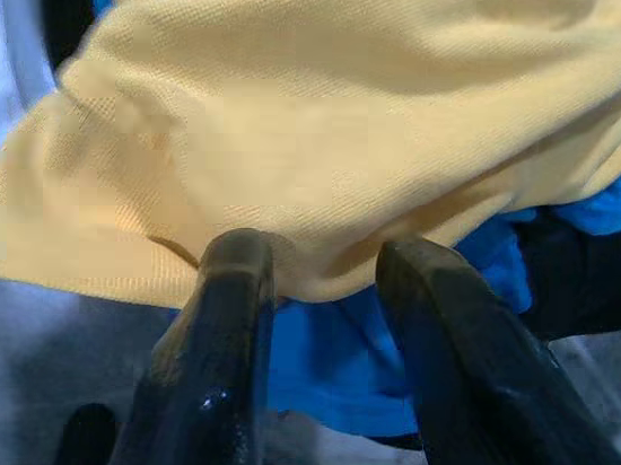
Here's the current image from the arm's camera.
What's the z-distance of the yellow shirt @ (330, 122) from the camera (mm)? Close to 112 millimetres.
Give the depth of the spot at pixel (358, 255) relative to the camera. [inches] About 4.6 inches from the camera.
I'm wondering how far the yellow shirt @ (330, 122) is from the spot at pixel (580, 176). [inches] My estimate is 4.7 inches.
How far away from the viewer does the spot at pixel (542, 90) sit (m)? Around 0.119 metres.
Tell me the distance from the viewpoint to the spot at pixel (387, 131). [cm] Roughly 11.0 centimetres from the viewpoint.
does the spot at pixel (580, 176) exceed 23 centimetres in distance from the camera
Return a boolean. false
